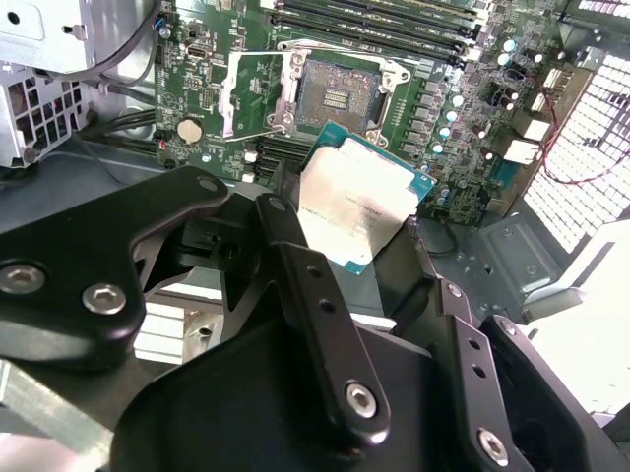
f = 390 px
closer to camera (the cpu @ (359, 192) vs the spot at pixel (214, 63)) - the cpu @ (359, 192)
